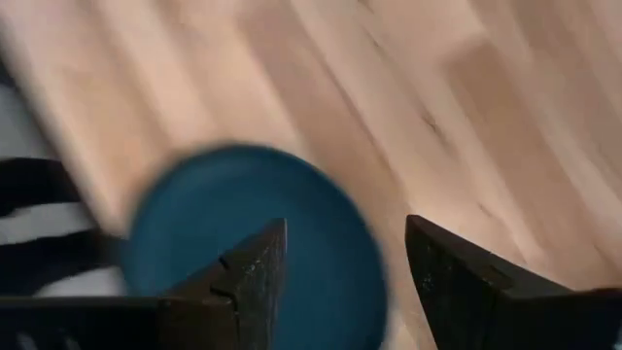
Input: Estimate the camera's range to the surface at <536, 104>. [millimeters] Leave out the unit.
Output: 182
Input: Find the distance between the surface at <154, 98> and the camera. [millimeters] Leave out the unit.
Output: 246
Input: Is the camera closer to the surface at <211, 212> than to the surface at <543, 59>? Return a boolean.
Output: false
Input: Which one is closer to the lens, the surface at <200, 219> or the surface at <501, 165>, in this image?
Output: surface at <501, 165>
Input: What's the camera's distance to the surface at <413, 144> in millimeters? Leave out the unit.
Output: 202
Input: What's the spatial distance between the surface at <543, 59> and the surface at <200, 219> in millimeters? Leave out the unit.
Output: 242
